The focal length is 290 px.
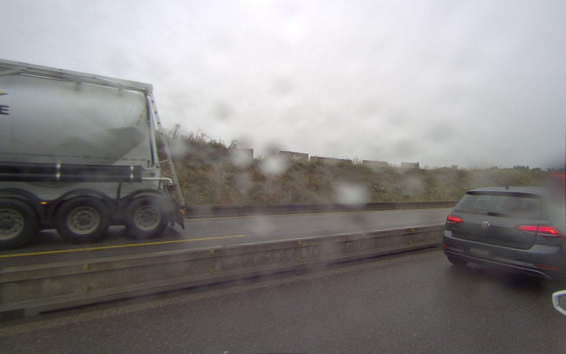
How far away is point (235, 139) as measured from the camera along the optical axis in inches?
849

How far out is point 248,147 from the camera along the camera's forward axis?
29931 millimetres

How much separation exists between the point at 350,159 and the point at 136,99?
77.9ft

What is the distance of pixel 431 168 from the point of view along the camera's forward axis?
121 ft

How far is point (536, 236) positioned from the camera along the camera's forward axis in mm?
3729

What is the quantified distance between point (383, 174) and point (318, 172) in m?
7.37

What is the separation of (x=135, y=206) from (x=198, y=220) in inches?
62.1

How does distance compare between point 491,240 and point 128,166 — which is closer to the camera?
point 491,240

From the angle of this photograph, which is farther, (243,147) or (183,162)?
(243,147)

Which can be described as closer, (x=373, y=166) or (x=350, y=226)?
(x=350, y=226)

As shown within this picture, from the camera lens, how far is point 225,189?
17.7 meters

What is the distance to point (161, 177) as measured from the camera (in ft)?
24.7

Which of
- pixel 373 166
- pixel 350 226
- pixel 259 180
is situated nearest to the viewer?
pixel 350 226

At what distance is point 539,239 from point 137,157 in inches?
309

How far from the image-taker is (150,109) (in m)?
7.24

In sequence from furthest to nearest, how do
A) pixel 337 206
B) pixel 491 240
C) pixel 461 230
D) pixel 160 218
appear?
pixel 337 206 > pixel 160 218 > pixel 461 230 > pixel 491 240

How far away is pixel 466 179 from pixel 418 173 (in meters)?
10.3

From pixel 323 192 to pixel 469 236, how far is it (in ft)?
56.6

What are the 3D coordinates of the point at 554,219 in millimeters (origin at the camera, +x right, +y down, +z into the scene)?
(3275, 477, 3537)

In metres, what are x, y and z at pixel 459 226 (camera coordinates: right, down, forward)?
(2.55, 0.66, 4.26)

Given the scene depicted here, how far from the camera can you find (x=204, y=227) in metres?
7.98

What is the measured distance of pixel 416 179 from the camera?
29818 mm

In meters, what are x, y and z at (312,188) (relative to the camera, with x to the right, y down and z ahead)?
(1.87, 0.64, 20.03)
